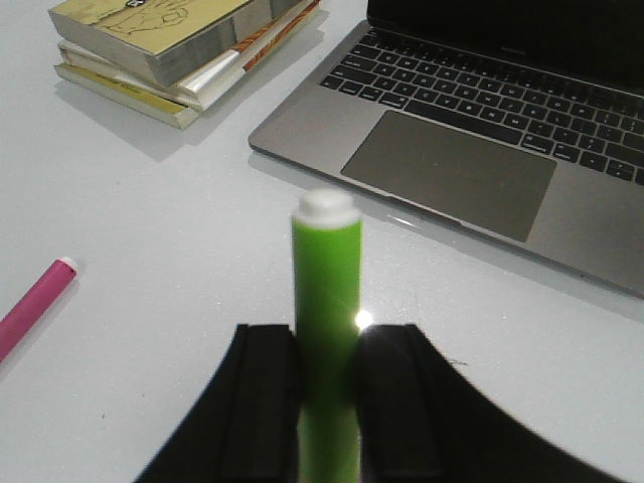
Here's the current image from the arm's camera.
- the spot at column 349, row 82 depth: 43.5 centimeters
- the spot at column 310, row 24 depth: 51.4 centimeters
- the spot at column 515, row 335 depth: 29.2 centimeters
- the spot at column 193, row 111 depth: 41.5 centimeters
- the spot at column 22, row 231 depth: 35.3 centimeters
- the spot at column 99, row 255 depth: 33.8 centimeters
